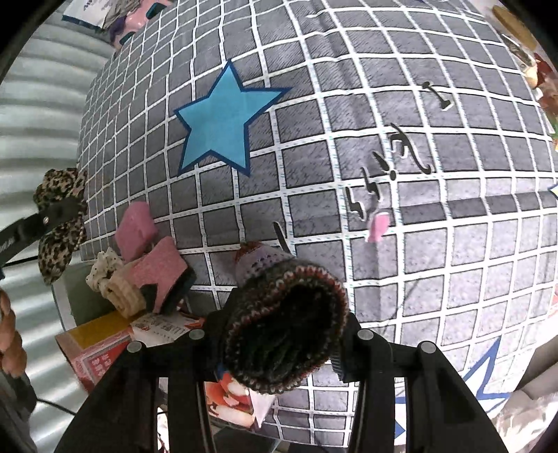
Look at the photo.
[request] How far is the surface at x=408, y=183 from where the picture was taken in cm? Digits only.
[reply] 13.5
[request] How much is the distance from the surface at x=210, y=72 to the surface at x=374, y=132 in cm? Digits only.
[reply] 18.1
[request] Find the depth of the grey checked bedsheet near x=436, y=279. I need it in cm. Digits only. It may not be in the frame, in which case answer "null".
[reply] 13.5
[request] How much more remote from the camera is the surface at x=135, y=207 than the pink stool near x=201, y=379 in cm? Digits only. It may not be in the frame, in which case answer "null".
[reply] null
